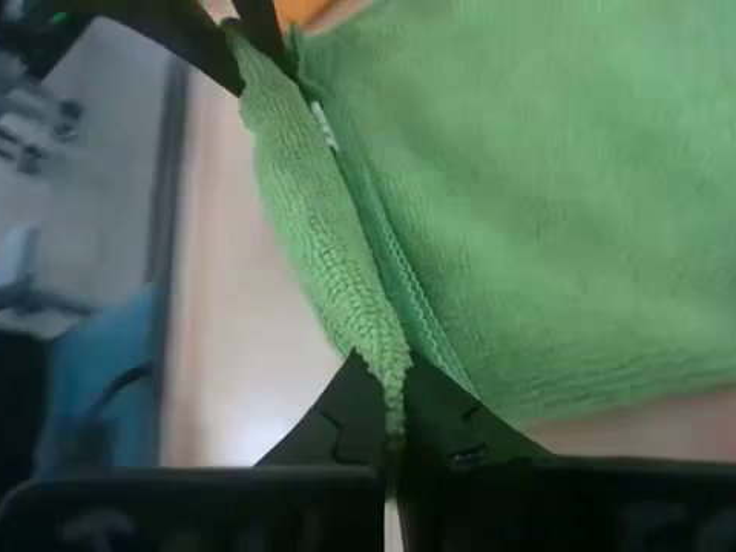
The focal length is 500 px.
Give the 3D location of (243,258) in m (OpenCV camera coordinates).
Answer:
(-0.053, -0.007, 0.206)

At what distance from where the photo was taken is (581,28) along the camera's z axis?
14.9cm

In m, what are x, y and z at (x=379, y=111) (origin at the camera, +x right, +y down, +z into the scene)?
(0.004, -0.060, 0.180)

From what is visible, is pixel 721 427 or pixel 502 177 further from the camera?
pixel 502 177

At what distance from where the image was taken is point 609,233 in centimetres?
12.9

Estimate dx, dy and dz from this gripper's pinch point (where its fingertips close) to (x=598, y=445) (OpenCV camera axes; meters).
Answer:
(0.050, 0.019, 0.004)

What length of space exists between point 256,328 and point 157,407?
71mm

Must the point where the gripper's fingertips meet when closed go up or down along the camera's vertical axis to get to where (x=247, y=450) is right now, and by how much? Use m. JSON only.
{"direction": "down", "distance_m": 0.044}

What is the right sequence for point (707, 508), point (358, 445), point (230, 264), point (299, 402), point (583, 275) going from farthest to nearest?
point (230, 264) > point (299, 402) > point (583, 275) > point (358, 445) > point (707, 508)

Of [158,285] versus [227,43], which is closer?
[227,43]

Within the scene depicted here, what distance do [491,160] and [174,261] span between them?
16.2 cm

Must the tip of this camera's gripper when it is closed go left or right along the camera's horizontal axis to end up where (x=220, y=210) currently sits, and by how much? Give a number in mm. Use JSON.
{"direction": "left", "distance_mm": 70}

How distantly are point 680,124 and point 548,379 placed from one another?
7.2cm

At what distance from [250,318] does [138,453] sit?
3.43 inches

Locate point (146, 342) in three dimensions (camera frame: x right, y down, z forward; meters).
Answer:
(-0.110, 0.033, 0.237)

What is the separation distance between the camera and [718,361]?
0.106 metres

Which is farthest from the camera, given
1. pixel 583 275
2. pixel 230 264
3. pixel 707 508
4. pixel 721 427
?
pixel 230 264

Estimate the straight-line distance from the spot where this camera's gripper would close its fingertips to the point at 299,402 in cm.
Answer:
6.5

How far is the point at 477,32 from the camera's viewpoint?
0.170 meters

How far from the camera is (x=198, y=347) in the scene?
8.21 inches

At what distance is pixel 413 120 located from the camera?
172 millimetres

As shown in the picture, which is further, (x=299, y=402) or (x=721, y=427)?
(x=299, y=402)

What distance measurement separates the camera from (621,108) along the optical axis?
138 millimetres

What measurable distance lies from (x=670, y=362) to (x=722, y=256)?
27 millimetres

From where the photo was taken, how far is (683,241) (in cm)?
12.0

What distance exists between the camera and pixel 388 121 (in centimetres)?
17.6

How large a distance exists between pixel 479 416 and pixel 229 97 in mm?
227
